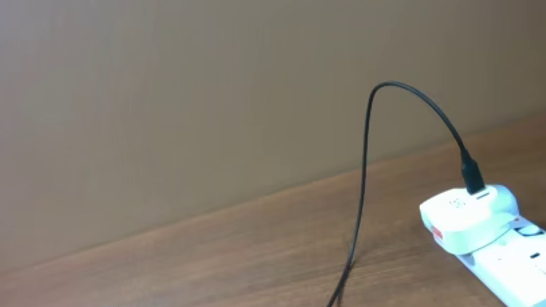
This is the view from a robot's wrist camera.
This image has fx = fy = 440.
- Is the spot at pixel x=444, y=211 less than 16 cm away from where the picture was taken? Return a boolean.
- False
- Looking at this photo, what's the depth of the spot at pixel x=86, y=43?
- 62.7 cm
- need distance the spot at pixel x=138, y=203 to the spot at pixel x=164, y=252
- 12.3 cm
